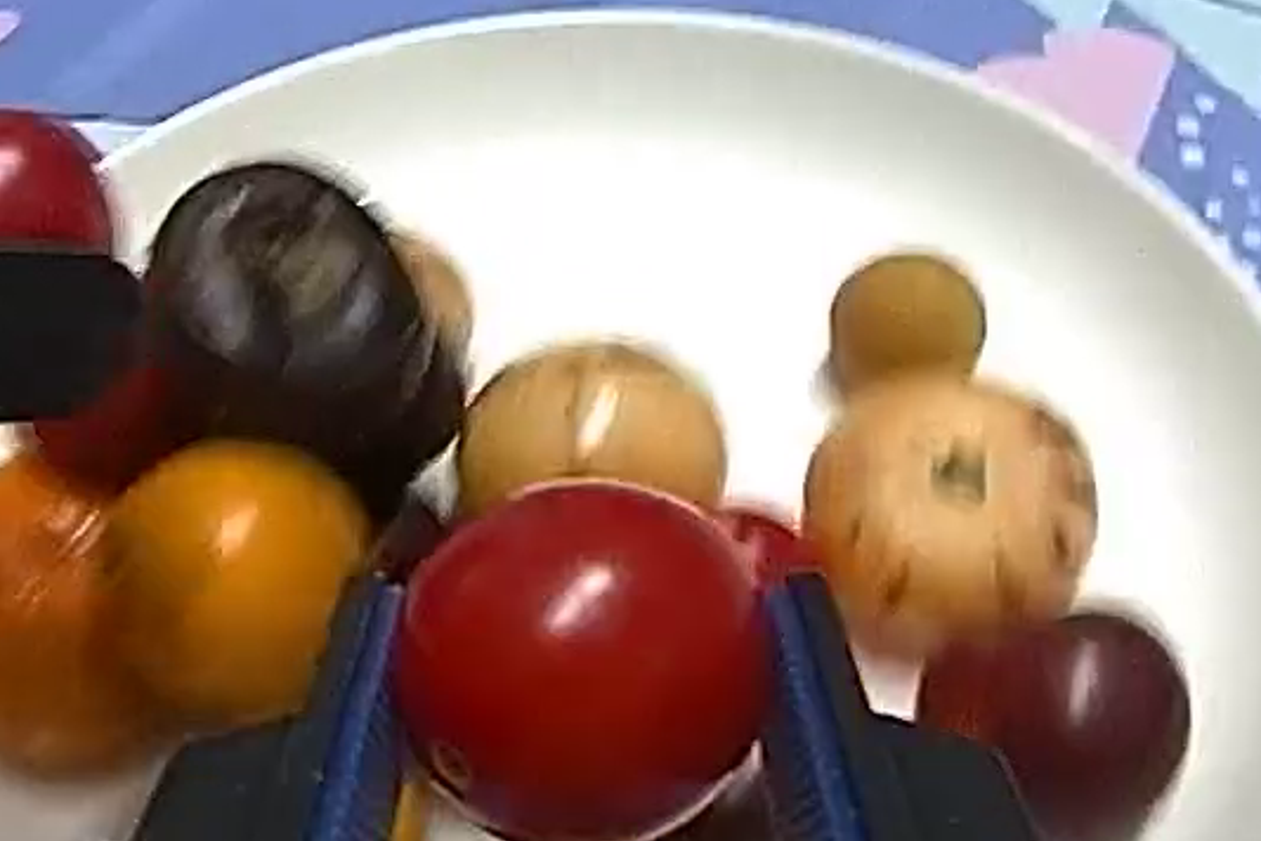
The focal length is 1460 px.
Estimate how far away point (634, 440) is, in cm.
22.5
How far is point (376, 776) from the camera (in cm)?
10.1
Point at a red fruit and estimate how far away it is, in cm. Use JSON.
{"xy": [579, 650], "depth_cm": 10.3}
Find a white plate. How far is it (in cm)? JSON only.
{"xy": [671, 183], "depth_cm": 31.2}
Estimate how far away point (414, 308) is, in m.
0.209
